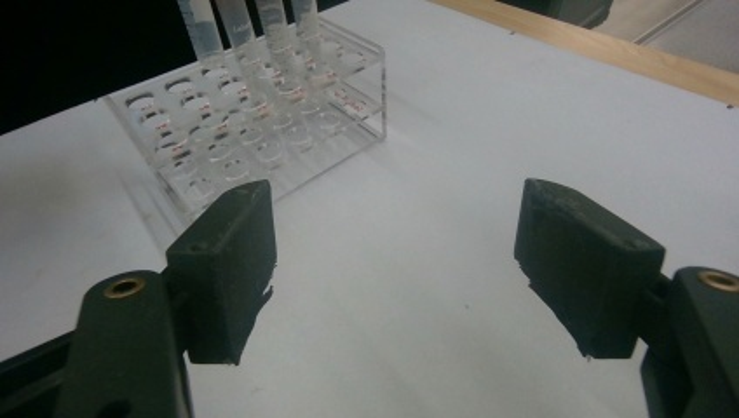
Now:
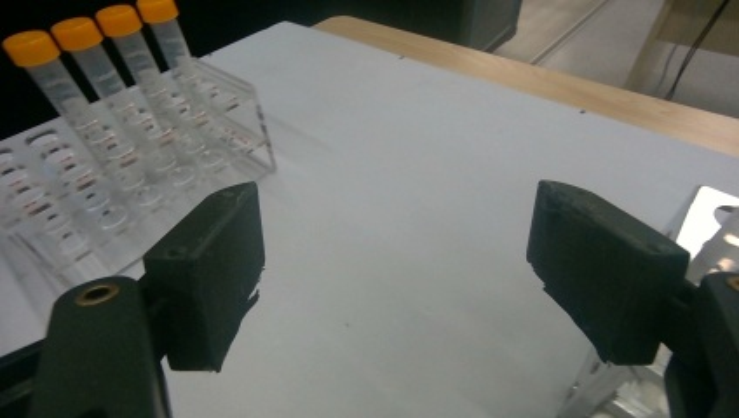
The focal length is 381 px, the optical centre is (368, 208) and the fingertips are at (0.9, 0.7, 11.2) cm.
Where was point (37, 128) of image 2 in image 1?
[175, 72]
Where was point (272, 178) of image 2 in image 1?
[380, 147]
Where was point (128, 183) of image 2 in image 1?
[247, 138]
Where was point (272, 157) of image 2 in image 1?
[384, 125]
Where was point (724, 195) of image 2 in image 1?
out of view
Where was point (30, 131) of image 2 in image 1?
[169, 75]
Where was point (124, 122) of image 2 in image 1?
[252, 76]
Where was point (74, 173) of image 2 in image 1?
[209, 122]
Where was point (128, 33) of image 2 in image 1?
out of view
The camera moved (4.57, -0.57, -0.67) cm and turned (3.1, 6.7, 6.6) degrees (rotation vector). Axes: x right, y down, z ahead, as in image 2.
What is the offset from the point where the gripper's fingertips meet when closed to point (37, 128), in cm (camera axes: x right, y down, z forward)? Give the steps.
Same point in image 1: (175, 72)
Lens distortion: small
Corrected for the turn = (175, 72) rotated by (-3.1, -6.7, -6.6) degrees = (105, 113)
Shift in x = 105 - 37 = 68 px
Pixels from centre = 105 - 368 = -263 px
Depth = (focal length · move right - pixels from centre · move ahead) / shift = (381 · 4.57 - (-263) · (-0.67)) / 68 = (1741.17 - 176.21) / 68 = 1564.96 / 68 = 23.0 cm
Right of the camera ≈ -20.3 cm
Down from the camera ≈ -4.9 cm
Offset = (right, down, depth) - fingertips = (-20.3, -4.9, 23.0) - (0.9, 0.7, 11.2) = (-21.2, -5.6, 11.8) cm
Between the fingers? no
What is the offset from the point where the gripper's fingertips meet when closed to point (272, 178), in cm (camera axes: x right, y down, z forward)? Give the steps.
Same point in image 1: (380, 147)
Lens distortion: small
Corrected for the turn = (380, 147) rotated by (-3.1, -6.7, -6.6) degrees = (330, 169)
Shift in x = 330 - 272 = 58 px
Pixels from centre = 330 - 368 = -38 px
Depth = (focal length · move right - pixels from centre · move ahead) / shift = (381 · 4.57 - (-38) · (-0.67)) / 58 = (1741.17 - 25.46) / 58 = 1715.71 / 58 = 29.6 cm
Right of the camera = (x - centre x) · depth / focal length = (272 - 368) · 29.6 / 381 = -7.5 cm
Down from the camera = (y - centre y) · depth / focal length = (178 - 208) · 29.6 / 381 = -2.3 cm
Offset = (right, down, depth) - fingertips = (-7.5, -2.3, 29.6) - (0.9, 0.7, 11.2) = (-8.4, -3.0, 18.4) cm
Between the fingers? no
